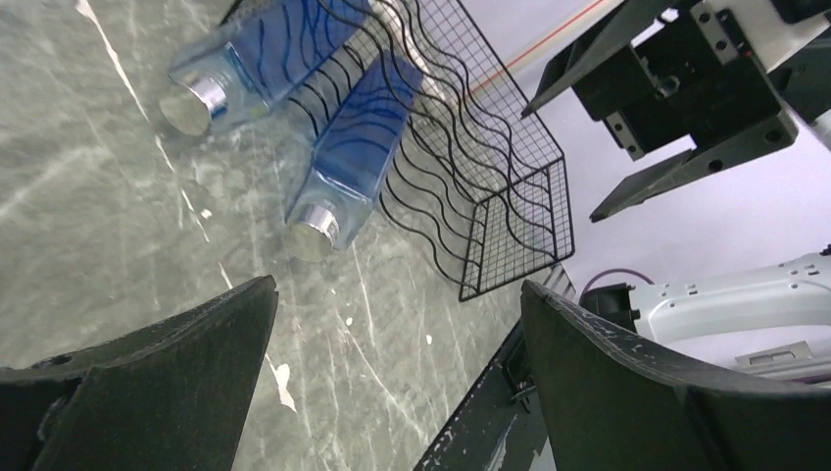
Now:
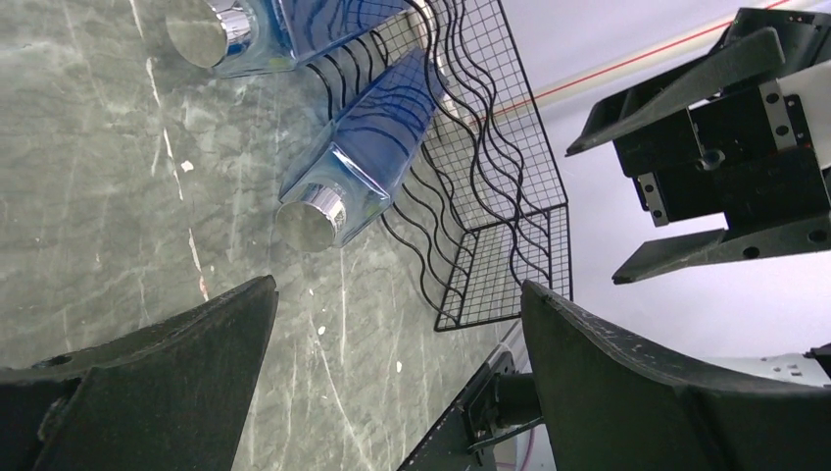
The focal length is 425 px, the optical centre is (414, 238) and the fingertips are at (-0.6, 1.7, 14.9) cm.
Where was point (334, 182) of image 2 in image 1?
[323, 199]
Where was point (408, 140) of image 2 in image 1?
[388, 141]
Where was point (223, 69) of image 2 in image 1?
[216, 126]
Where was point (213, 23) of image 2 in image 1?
[195, 96]
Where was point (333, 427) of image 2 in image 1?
[376, 399]
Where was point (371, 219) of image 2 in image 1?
[368, 219]
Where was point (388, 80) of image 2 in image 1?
[368, 84]
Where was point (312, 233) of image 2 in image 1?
[319, 243]
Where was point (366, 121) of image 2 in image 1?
[348, 133]
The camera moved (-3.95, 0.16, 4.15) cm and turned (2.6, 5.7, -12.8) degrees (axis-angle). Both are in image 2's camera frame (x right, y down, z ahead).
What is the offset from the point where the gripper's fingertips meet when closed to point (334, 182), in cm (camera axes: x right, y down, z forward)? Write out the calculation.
Same point in image 1: (323, 199)
Lens distortion: small
Corrected for the turn = (323, 199) rotated by (-2.6, -5.7, 12.8) degrees = (288, 193)
Disparity in x = 288 − 334 = -46 px
Pixels from centre = 288 − 414 = -126 px
Depth = (focal length × move right − pixels from centre × move ahead) ÷ disparity = (425 × (-3.95) − (-126) × 4.15) ÷ (-46) = (-1678.75 − (-522.9)) ÷ (-46) = -1155.85 ÷ (-46) = 25.1 cm
Right of the camera = (x − centre x) × depth ÷ focal length = (334 − 414) × 25.1 ÷ 425 = -4.7 cm
Down from the camera = (y − centre y) × depth ÷ focal length = (182 − 238) × 25.1 ÷ 425 = -3.3 cm
From the fingertips = (right, down, depth) − fingertips = (-4.7, -3.3, 25.1) − (-0.6, 1.7, 14.9) = (-4.1, -5.0, 10.2) cm
Would the fingertips close on that exact spot? no
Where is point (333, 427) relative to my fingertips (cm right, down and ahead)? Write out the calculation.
Same point in image 1: (376, 399)
Lens distortion: small
Corrected for the turn = (376, 399) rotated by (-2.6, -5.7, 12.8) degrees = (294, 407)
Disparity in x = 294 − 333 = -39 px
Pixels from centre = 294 − 414 = -120 px
Depth = (focal length × move right − pixels from centre × move ahead) ÷ disparity = (425 × (-3.95) − (-120) × 4.15) ÷ (-39) = (-1678.75 − (-498)) ÷ (-39) = -1180.75 ÷ (-39) = 30.3 cm
Right of the camera = (x − centre x) × depth ÷ focal length = (333 − 414) × 30.3 ÷ 425 = -5.8 cm
Down from the camera = (y − centre y) × depth ÷ focal length = (427 − 238) × 30.3 ÷ 425 = 13.5 cm
From the fingertips = (right, down, depth) − fingertips = (-5.8, 13.5, 30.3) − (-0.6, 1.7, 14.9) = (-5.2, 11.8, 15.4) cm
Would the fingertips close on that exact spot? no
